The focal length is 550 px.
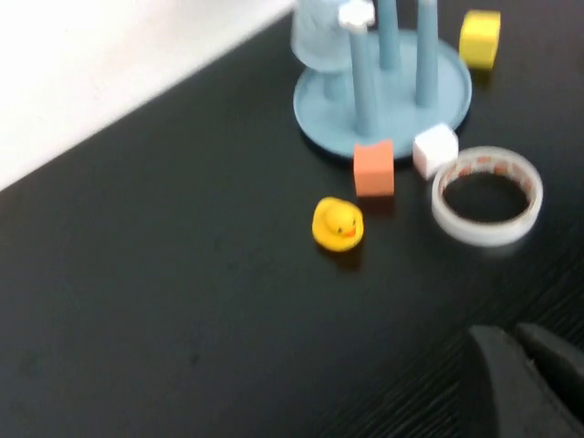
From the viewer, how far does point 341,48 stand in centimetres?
56.6

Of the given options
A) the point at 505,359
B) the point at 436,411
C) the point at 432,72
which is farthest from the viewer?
the point at 432,72

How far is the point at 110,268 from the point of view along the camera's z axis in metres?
0.550

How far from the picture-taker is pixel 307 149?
1.993 ft

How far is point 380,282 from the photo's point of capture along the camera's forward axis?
1.613 feet

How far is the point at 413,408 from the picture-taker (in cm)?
42.1

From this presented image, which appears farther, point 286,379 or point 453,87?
point 453,87

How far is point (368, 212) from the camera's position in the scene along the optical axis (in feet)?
1.777

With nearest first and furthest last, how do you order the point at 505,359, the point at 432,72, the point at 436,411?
1. the point at 505,359
2. the point at 436,411
3. the point at 432,72

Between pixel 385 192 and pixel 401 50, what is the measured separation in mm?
228

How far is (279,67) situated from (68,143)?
27.4cm

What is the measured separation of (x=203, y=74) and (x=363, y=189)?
29.7 cm

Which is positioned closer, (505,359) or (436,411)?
(505,359)

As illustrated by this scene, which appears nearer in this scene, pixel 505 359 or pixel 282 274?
pixel 505 359

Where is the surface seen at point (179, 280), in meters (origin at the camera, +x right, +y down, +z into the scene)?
(-0.109, 0.053, 0.527)

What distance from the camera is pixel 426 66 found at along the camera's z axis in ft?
1.921

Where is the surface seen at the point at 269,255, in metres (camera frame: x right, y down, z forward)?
(-0.023, 0.029, 0.528)

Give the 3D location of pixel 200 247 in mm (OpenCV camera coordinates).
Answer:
(-93, 22, 548)

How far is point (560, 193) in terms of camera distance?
0.518 meters

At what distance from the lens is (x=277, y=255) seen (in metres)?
0.527

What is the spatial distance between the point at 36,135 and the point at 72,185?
0.074 meters

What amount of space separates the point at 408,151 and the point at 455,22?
225 millimetres
